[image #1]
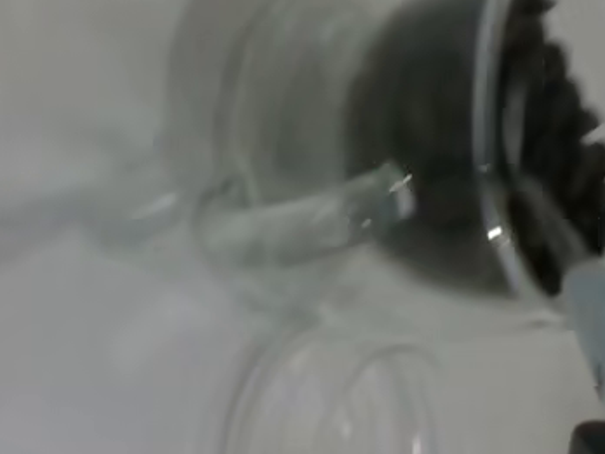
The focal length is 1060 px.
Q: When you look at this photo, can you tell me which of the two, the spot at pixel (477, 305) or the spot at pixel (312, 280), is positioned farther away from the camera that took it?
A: The spot at pixel (312, 280) lies farther out.
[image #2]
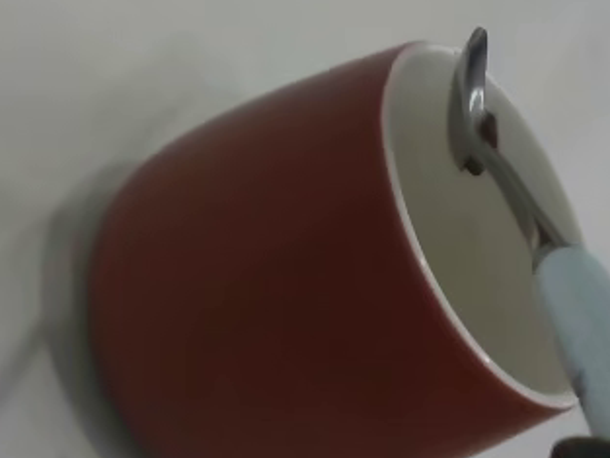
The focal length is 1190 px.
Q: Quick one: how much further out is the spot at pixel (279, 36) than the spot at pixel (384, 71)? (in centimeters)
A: Estimated 14.2 centimeters.
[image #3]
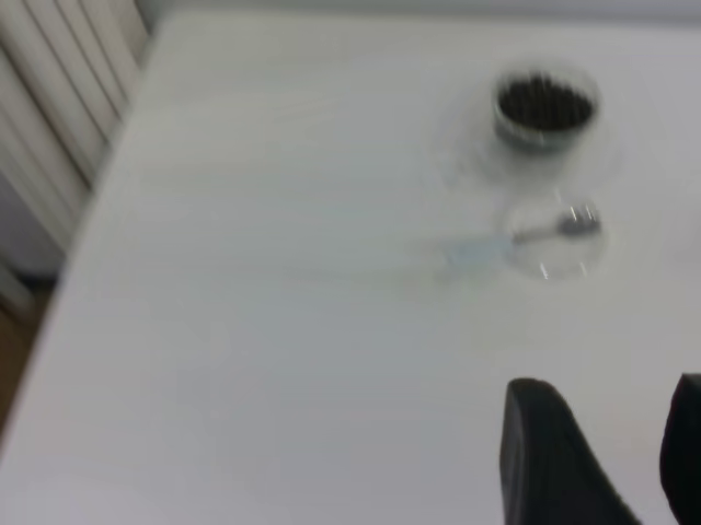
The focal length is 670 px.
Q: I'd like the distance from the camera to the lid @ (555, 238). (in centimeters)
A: It's roughly 55.8 centimeters from the lens.
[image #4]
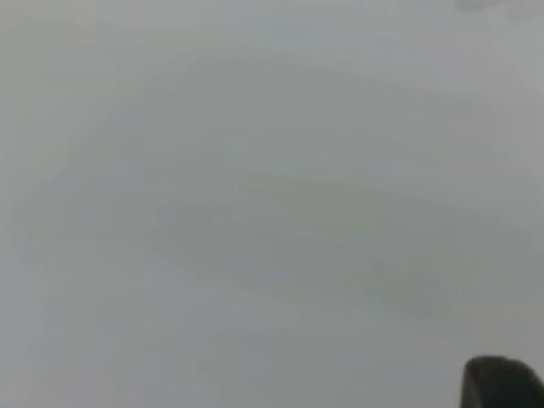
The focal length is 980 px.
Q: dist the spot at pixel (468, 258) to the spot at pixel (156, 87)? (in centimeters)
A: Around 19.6 centimeters, point to point.
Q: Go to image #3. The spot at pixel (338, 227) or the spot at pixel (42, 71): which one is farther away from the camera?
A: Probably the spot at pixel (42, 71).
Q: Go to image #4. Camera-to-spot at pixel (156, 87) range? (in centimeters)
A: Maybe 55.0 centimeters.
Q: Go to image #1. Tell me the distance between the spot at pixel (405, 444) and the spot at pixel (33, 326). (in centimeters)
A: About 14.3 centimeters apart.
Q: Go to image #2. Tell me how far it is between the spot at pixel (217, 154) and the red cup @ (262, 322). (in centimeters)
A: Roughly 3.9 centimeters.
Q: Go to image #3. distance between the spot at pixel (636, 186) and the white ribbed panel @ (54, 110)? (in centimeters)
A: About 63.5 centimeters, straight-line.
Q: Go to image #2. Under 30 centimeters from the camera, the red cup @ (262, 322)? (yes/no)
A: yes
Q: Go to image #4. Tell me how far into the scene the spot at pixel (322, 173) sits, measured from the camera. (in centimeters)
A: Around 52.6 centimeters.
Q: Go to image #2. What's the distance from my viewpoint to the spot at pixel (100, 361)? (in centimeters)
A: Depth: 26.1 centimeters.
